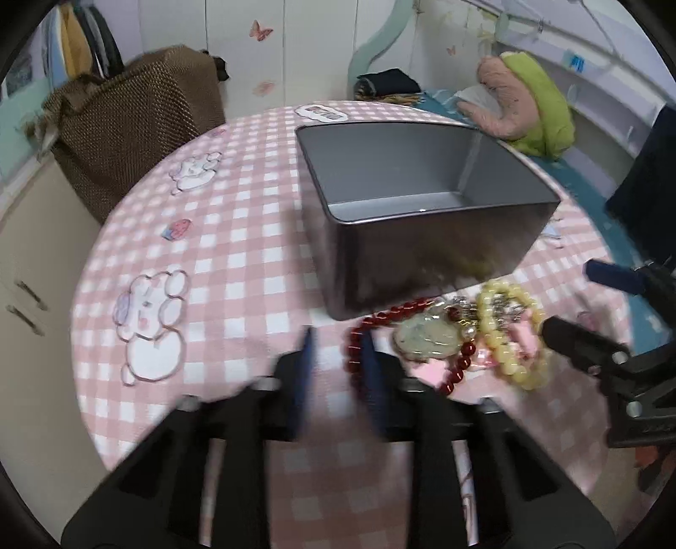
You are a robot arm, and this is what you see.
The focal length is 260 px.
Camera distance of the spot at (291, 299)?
From where the picture was taken, the spot at (291, 299) is about 14.4cm away.
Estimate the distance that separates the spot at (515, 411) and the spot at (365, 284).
The Euclidean distance from the spot at (515, 411) to the spot at (365, 284) measures 11.0cm.
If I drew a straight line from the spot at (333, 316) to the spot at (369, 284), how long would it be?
The straight-line distance between the spot at (333, 316) and the spot at (369, 284) is 3.1cm.
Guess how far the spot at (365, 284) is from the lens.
From the viewpoint of this photo, the spot at (365, 284) is 11.8cm away.
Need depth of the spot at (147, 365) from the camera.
The spot at (147, 365) is at a depth of 11.2cm.
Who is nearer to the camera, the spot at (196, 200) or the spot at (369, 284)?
Between the spot at (196, 200) and the spot at (369, 284), the lens is nearest to the spot at (369, 284).
